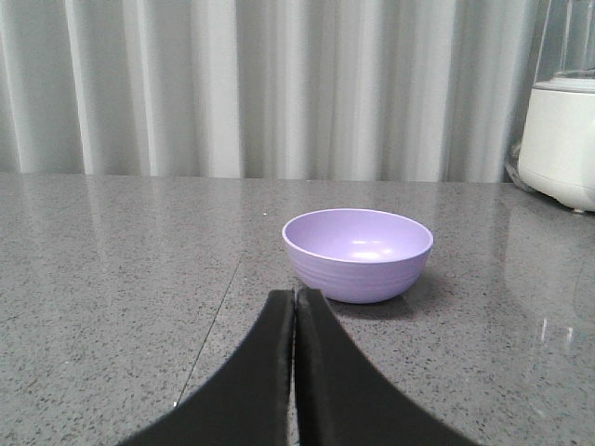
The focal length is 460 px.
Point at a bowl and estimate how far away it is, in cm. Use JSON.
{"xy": [359, 254], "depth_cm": 46.1}
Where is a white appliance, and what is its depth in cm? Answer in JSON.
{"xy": [560, 140], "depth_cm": 63.4}
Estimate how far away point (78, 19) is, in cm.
78.0
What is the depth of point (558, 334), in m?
0.362
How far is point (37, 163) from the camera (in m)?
0.871
